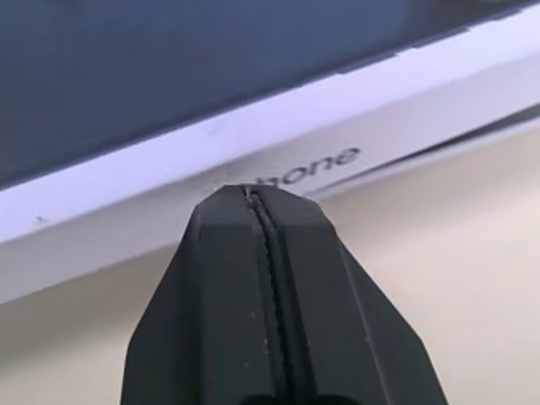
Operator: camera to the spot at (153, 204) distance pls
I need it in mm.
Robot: Estimated at 100 millimetres.
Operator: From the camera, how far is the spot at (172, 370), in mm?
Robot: Roughly 64 millimetres.
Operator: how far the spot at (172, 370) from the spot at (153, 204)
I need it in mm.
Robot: About 41 millimetres.
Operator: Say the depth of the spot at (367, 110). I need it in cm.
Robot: 10.4 centimetres.
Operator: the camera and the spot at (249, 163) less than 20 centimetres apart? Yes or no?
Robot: Yes.
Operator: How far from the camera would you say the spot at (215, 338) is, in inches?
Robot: Looks like 2.5 inches.
